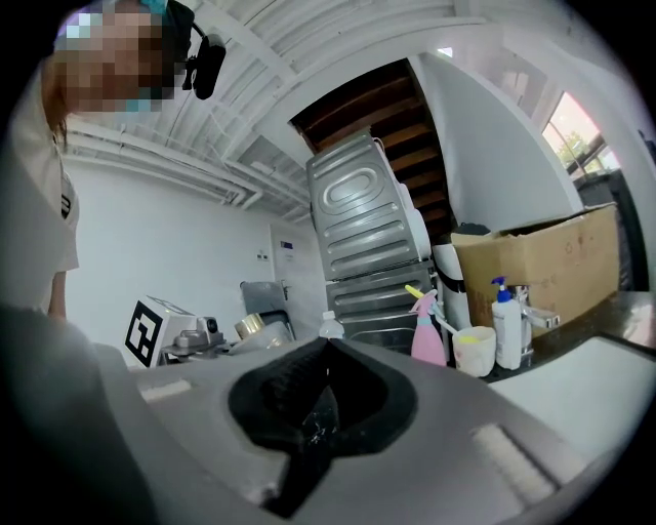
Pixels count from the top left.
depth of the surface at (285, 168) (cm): 200.0
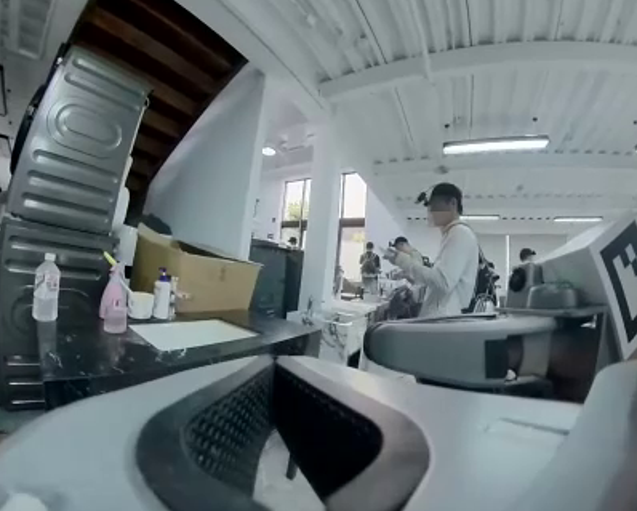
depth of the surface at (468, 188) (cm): 423.7
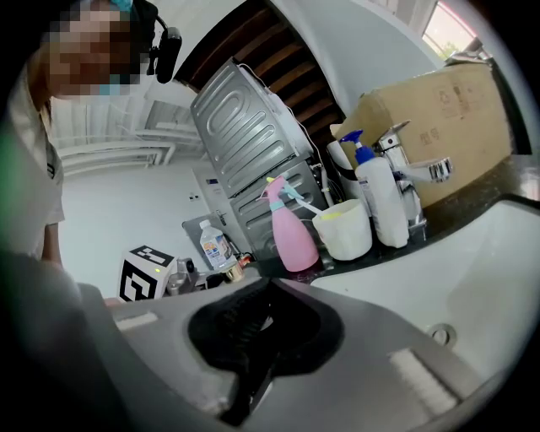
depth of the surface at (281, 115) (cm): 53.9
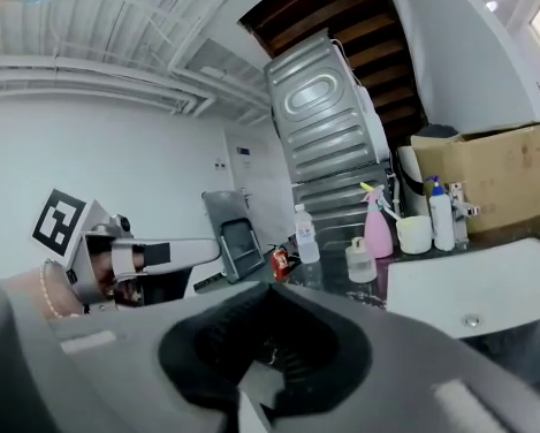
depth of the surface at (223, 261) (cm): 193.6
